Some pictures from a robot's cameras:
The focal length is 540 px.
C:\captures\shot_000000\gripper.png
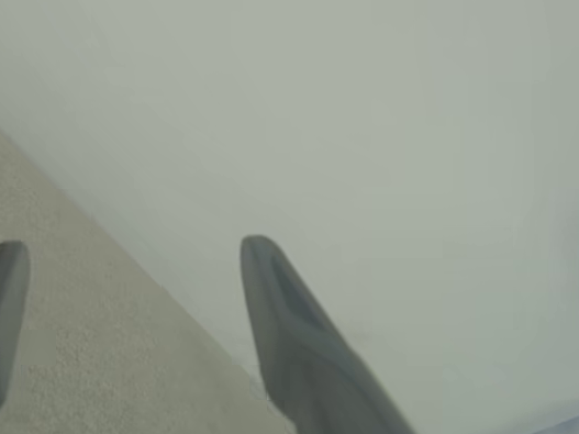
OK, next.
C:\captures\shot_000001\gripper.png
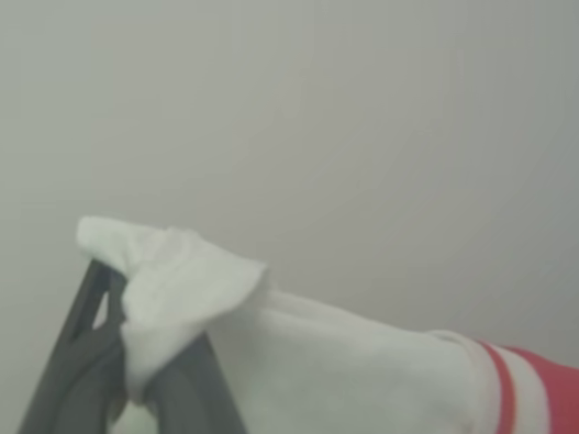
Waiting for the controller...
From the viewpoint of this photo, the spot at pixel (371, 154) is 40.8 centimeters away.
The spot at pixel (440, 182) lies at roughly 43.3 centimeters from the camera.
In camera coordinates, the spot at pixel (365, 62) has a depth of 40.0 centimeters.
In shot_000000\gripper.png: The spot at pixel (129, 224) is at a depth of 69.0 centimeters.
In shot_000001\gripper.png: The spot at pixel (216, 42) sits 36.9 centimeters from the camera.
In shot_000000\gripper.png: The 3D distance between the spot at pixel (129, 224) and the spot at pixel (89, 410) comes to 41.8 centimeters.
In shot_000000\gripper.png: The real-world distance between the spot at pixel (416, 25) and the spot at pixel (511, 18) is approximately 11.4 centimeters.
